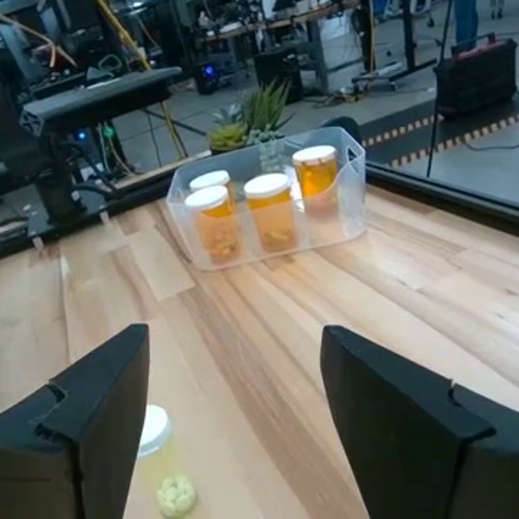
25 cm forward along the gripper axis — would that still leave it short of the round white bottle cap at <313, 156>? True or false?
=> True
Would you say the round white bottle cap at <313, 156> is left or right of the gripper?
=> My answer: right.
